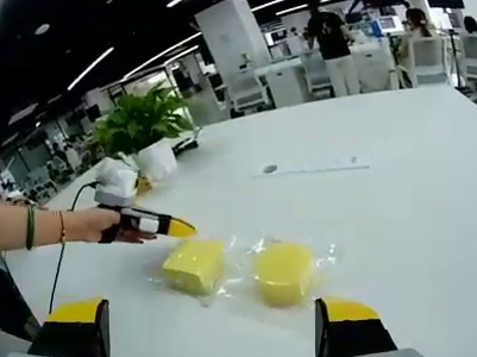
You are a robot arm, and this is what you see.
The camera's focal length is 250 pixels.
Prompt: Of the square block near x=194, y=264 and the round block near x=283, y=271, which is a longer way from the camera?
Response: square block

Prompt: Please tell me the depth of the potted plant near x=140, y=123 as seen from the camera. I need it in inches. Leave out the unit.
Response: 32

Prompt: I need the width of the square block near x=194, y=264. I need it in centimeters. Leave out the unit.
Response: 10

